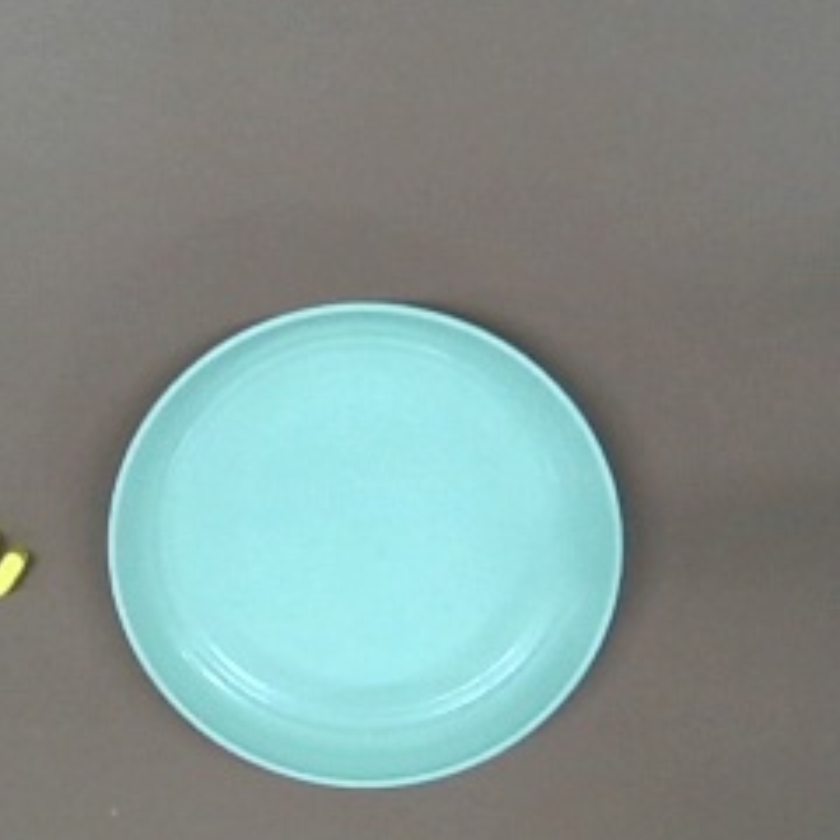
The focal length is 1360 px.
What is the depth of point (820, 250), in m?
0.506
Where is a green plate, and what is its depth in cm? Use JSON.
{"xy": [369, 540], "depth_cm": 54.4}
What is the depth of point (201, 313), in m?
0.523
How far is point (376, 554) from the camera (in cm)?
54.5
